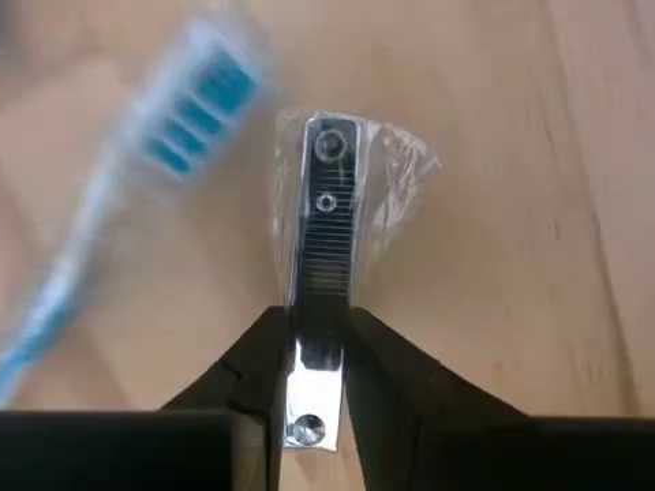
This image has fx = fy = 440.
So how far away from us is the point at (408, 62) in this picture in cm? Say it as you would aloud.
Ten centimetres
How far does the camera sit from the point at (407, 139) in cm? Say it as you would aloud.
Ten centimetres
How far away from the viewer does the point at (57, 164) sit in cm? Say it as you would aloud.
Eleven centimetres
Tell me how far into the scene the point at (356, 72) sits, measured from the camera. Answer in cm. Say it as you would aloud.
Ten centimetres
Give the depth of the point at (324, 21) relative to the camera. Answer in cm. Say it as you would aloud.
Ten centimetres
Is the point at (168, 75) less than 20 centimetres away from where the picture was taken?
Yep
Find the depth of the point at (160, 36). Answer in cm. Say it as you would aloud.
Ten centimetres
